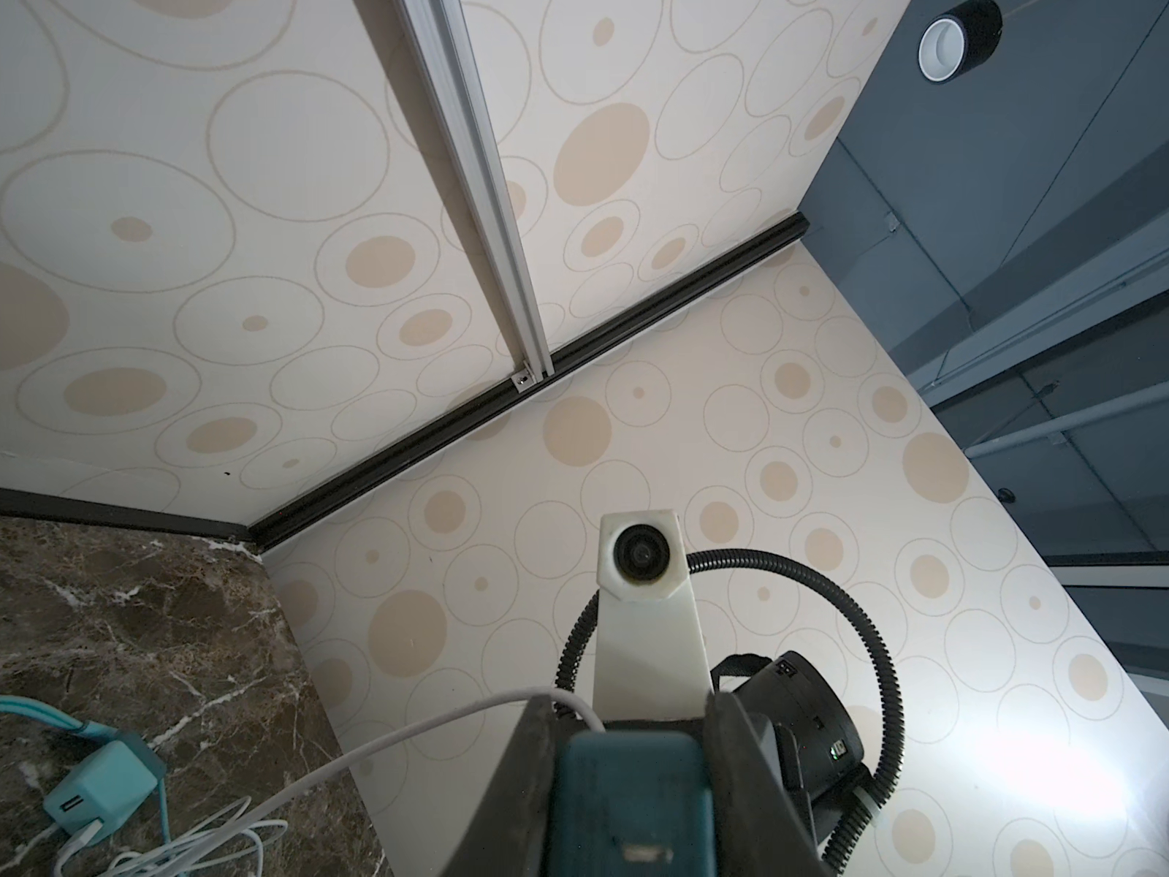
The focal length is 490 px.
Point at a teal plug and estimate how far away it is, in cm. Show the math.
Location: (109, 783)
Opposite edges: (80, 763), (132, 814)
Apparent size = √((132 - 80)² + (814 - 763)²) = 73 px
Actual size ≈ 4.3 cm
Depth = focal length × actual size / apparent size = 490 × 4.3 / 73 = 28.9 cm
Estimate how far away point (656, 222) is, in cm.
62.3
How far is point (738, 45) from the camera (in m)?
0.452
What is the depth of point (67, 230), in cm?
28.4
